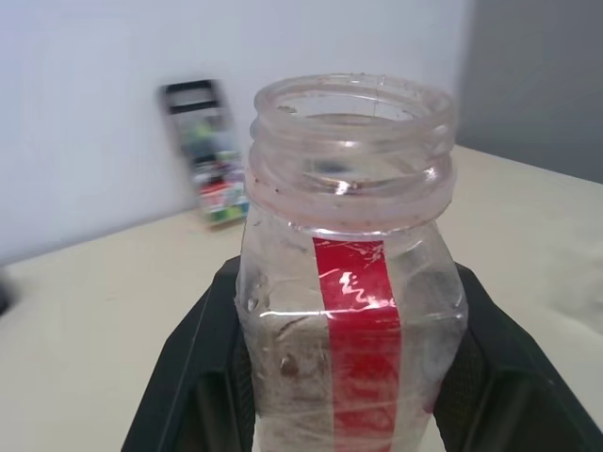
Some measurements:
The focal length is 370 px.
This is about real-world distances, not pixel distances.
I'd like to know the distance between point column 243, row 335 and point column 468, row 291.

0.044 metres

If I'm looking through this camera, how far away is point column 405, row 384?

0.064 metres

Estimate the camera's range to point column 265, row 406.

0.069 metres

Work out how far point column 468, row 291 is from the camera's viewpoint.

0.072 metres

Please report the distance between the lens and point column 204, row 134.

0.487 metres

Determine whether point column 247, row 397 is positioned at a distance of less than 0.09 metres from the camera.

yes

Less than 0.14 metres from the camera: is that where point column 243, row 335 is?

yes

